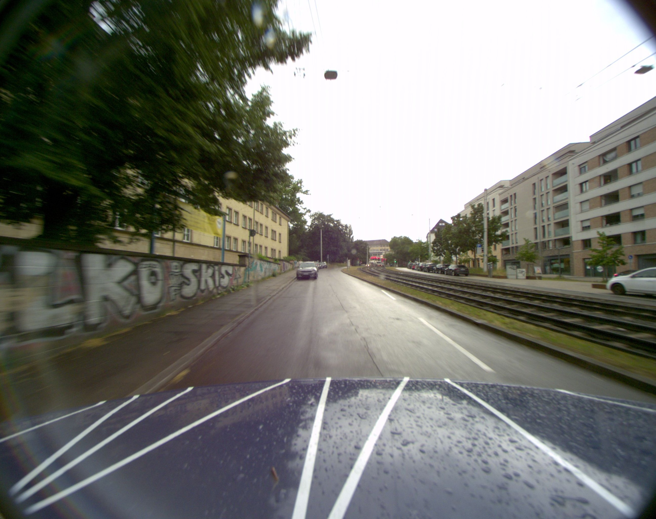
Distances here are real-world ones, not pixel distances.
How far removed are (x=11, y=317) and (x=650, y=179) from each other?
1908 inches

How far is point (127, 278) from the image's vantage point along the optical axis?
15.8ft

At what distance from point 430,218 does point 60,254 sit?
2310 inches

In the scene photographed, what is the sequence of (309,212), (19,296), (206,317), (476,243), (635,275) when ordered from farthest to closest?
(309,212)
(476,243)
(635,275)
(206,317)
(19,296)

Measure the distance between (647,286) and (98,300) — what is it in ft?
67.4

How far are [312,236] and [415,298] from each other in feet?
231

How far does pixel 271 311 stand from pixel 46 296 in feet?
16.6

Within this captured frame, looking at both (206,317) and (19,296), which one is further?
(206,317)

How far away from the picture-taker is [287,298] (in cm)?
1061

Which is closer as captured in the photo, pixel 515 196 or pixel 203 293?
pixel 203 293

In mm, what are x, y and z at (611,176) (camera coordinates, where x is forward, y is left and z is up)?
(32281, -39470, 11929)

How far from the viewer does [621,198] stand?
29489 mm

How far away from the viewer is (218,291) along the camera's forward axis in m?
9.25

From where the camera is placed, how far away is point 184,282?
6.78m

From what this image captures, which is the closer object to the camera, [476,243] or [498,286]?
[498,286]

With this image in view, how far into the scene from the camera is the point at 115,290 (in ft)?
14.8

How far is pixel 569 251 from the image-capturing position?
37.1 metres

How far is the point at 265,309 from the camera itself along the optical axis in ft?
26.8

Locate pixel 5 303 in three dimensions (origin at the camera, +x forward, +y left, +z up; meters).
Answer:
(2.91, 4.09, -0.52)

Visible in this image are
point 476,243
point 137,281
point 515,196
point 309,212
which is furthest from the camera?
point 309,212

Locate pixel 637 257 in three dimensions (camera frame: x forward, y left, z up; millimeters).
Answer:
(28125, -37678, 601)

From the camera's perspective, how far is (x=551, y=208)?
40.8 m

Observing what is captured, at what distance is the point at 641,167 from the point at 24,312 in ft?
162
